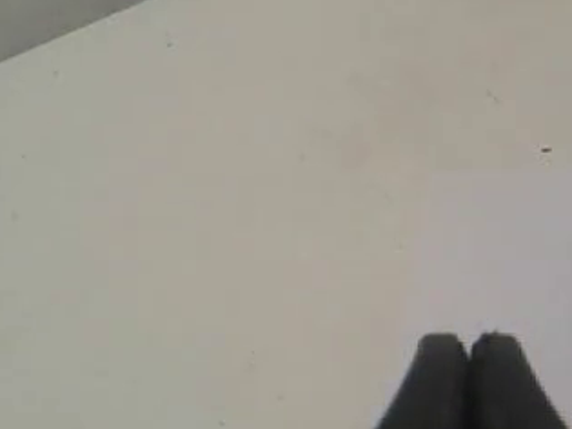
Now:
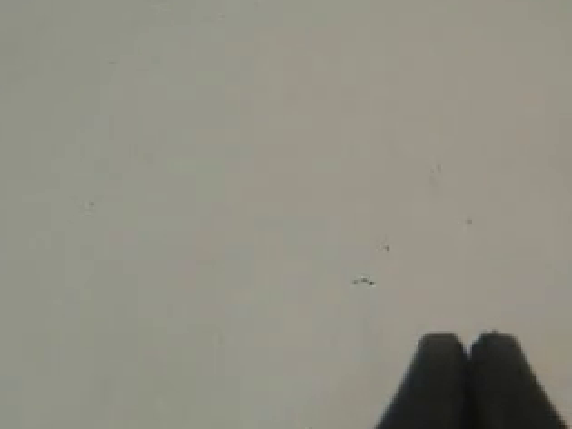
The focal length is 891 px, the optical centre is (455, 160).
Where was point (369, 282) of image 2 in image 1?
out of view
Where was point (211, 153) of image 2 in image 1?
[62, 348]
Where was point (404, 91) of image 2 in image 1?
[219, 287]
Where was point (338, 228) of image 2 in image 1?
[182, 409]
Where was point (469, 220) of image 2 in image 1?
[280, 397]
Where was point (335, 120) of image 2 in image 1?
[165, 315]
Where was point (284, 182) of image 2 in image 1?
[131, 372]
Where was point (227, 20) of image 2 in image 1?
[53, 217]
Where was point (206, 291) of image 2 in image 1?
out of view
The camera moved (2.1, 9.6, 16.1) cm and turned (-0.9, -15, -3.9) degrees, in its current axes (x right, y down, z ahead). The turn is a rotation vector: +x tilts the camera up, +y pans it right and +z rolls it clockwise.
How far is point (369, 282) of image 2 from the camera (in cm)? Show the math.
In image 1: out of view, so can't triangulate
Depth ≈ 32.9 cm
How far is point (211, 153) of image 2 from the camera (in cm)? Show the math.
In image 1: (62, 348)
Lens distortion: small
Corrected for the turn = (62, 348) rotated by (0.9, 15, 3.9) degrees = (307, 302)
Disparity in y = 302 - 153 = 149 px
Pixels from centre = 302 - 160 = 142 px
Depth = (focal length * move down - pixels from centre * move ahead) / disparity = (891 * 9.6 - 142 * 16.1) / 149 = (8553.6 - 2286.2) / 149 = 6267.4 / 149 = 42.1 cm
